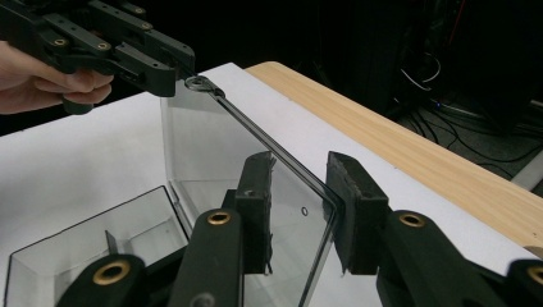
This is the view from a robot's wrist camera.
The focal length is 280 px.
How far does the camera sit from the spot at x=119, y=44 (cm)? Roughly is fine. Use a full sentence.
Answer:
Along the camera's viewing axis, the spot at x=119, y=44 is 22 centimetres out.
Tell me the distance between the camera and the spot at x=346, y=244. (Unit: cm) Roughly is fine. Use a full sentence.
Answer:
The estimated depth of the spot at x=346, y=244 from the camera is 8 centimetres.
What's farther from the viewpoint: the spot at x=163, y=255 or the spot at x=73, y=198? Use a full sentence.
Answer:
In terms of distance to the camera, between the spot at x=163, y=255 and the spot at x=73, y=198 the larger belongs to the spot at x=73, y=198.
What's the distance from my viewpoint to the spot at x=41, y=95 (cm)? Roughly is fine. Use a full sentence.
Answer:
The camera is separated from the spot at x=41, y=95 by 25 centimetres.
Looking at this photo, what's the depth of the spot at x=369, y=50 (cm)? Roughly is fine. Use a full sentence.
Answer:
The z-distance from the camera to the spot at x=369, y=50 is 128 centimetres.
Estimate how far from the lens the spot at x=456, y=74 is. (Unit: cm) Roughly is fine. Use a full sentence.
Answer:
The camera sees the spot at x=456, y=74 at a depth of 148 centimetres.
